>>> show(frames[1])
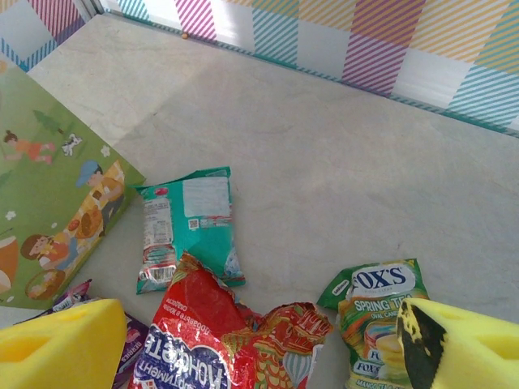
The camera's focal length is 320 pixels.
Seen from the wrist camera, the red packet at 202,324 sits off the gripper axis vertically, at 0.143 m down.
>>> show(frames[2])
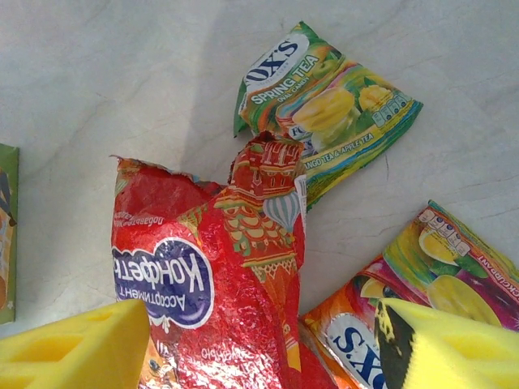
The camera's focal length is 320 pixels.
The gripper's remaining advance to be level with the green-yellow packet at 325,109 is 0.185 m.
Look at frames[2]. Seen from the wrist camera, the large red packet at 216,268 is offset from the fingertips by 0.026 m left.
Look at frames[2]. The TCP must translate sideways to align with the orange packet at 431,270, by 0.124 m right.
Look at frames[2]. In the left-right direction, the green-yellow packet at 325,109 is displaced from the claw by 0.052 m right.
